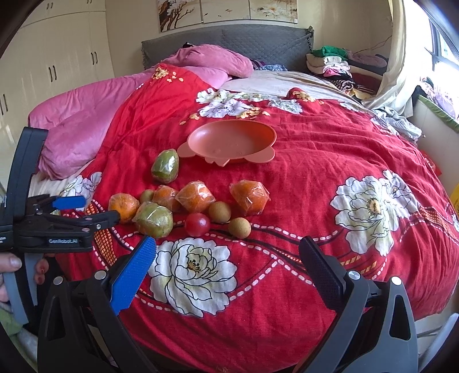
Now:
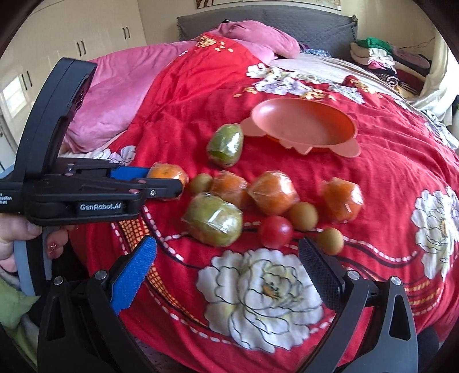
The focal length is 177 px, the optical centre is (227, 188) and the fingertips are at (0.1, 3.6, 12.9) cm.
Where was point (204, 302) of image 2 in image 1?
[149, 278]
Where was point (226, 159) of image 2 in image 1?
[165, 177]
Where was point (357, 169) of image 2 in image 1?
[271, 171]
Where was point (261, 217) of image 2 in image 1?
[187, 215]
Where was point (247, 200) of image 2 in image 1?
[176, 204]
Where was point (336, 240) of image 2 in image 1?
[242, 225]
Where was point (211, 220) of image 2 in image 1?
[149, 218]
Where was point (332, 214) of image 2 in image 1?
[241, 208]
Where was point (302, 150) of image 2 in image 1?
[221, 163]
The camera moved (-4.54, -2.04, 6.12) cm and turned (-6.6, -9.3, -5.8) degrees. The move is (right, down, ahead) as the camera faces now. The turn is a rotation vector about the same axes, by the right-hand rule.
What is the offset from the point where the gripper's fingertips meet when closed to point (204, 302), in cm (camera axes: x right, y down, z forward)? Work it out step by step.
In image 1: (149, 278)
Lens distortion: noticeable, but triangulation still works here
Without the rotation = (149, 278) rotated by (6.6, 9.3, 5.8) degrees = (177, 243)
Shift in y = 243 - 302 = -59 px
Pixels from centre = 243 - 188 = 55 px
Depth = (focal length * move down - pixels from centre * move ahead) / shift = (177 * (-2.04) - 55 * 6.12) / (-59) = (-361.08 - 336.6) / (-59) = -697.68 / (-59) = 11.8 cm
Right of the camera ~ -1.8 cm
Down from the camera ~ 9.0 cm
From the fingertips = (right, down, depth) - fingertips = (-1.8, 9.0, 11.8) - (0.1, 3.6, 12.9) = (-1.9, 5.4, -1.1) cm
Between the fingers? no
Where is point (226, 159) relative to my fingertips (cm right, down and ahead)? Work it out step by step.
In image 1: (165, 177)
Lens distortion: too large to triangulate
Depth ~ 19.3 cm
Right of the camera = (x - centre x) * depth / focal length = (226 - 227) * 19.3 / 177 = -0.1 cm
Down from the camera = (y - centre y) * depth / focal length = (159 - 188) * 19.3 / 177 = -3.2 cm
From the fingertips = (right, down, depth) - fingertips = (-0.1, -3.2, 19.3) - (0.1, 3.6, 12.9) = (-0.2, -6.8, 6.4) cm
Between the fingers? no
